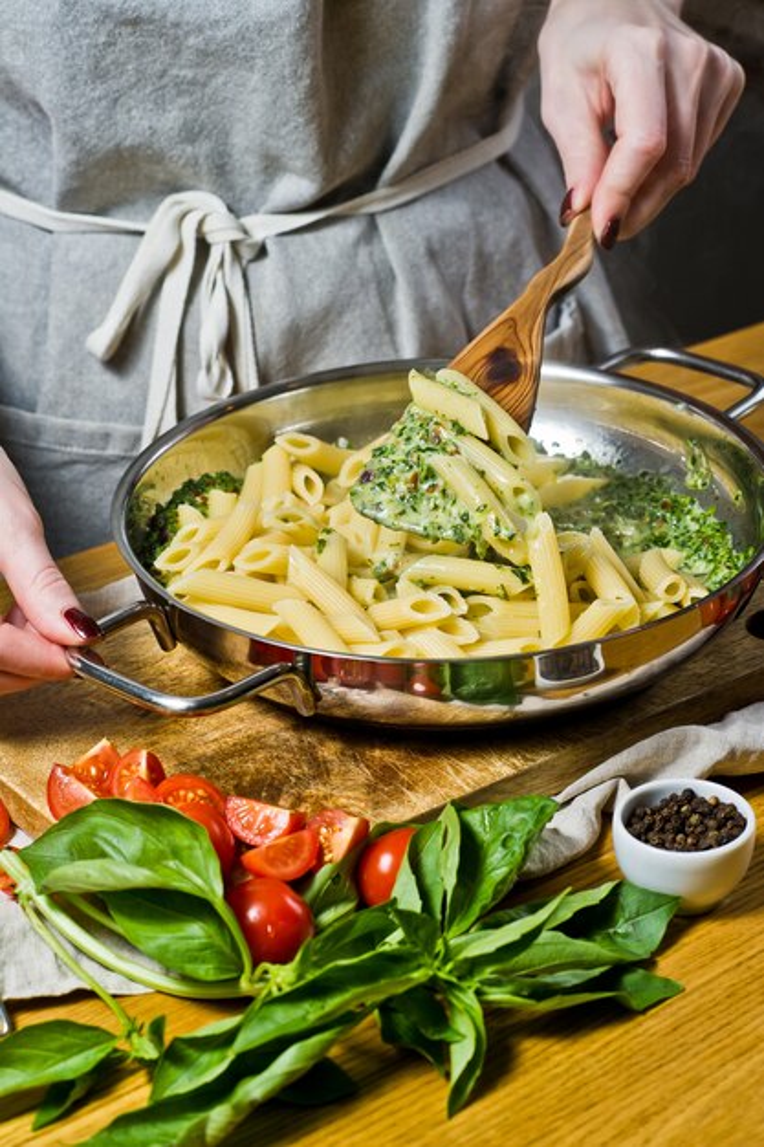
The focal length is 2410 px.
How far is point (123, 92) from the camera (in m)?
1.292
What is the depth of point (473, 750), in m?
1.057
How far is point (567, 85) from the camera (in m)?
1.257
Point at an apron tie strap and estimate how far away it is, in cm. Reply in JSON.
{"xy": [174, 281], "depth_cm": 133.8}
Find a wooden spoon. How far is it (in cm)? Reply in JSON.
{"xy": [524, 328], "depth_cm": 119.3}
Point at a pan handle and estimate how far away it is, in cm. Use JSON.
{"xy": [173, 700], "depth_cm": 99.5}
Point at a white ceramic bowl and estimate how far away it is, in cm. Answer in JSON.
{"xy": [684, 865], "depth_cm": 94.5}
